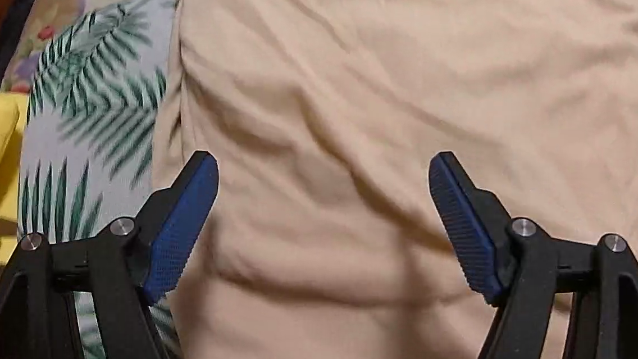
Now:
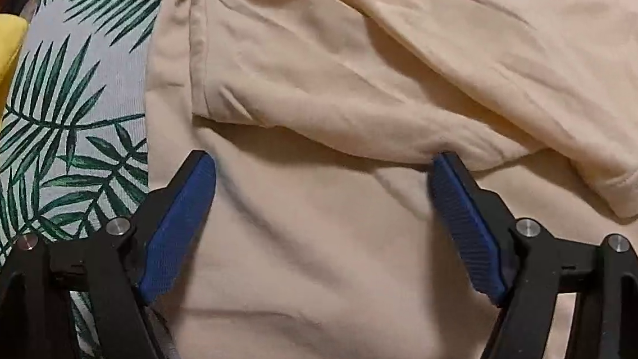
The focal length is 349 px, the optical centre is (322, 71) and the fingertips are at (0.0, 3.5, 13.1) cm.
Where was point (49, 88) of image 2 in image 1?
[58, 219]
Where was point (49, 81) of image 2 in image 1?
[56, 211]
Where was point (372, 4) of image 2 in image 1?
[356, 156]
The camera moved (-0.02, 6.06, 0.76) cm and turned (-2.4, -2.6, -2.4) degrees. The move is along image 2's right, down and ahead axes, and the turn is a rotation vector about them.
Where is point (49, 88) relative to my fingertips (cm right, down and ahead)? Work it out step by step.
Same point in image 1: (58, 219)
Lens distortion: too large to triangulate
Estimated depth ≈ 13.8 cm
Right of the camera ≈ -14.0 cm
Down from the camera ≈ 0.8 cm
From the fingertips = (right, down, depth) - fingertips = (-14.0, 0.8, 13.8) - (0.0, 3.5, 13.1) = (-14.0, -2.7, 0.7) cm
Between the fingers? no
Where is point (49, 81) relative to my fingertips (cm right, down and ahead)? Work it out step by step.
Same point in image 1: (56, 211)
Lens distortion: too large to triangulate
Estimated depth ≈ 14.1 cm
Right of the camera ≈ -14.3 cm
Down from the camera ≈ 0.5 cm
From the fingertips = (right, down, depth) - fingertips = (-14.3, 0.5, 14.1) - (0.0, 3.5, 13.1) = (-14.3, -3.0, 1.0) cm
Between the fingers? no
